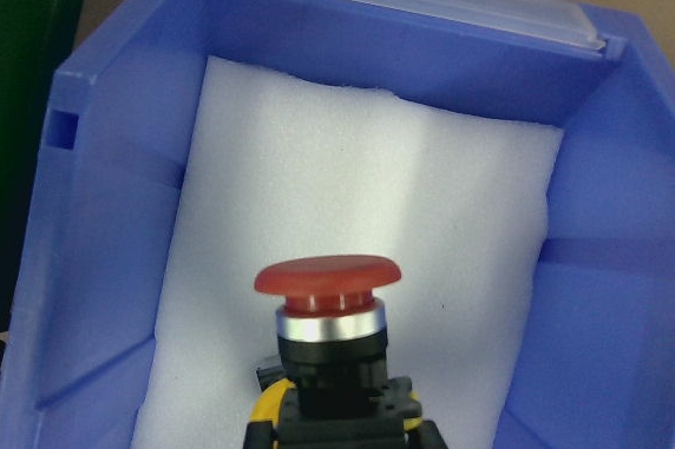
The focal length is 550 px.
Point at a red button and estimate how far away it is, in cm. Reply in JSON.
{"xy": [327, 277], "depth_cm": 14.5}
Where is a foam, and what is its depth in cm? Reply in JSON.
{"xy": [474, 244], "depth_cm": 24.4}
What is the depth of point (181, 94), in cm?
22.3
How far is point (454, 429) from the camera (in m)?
0.245
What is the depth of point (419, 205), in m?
0.246
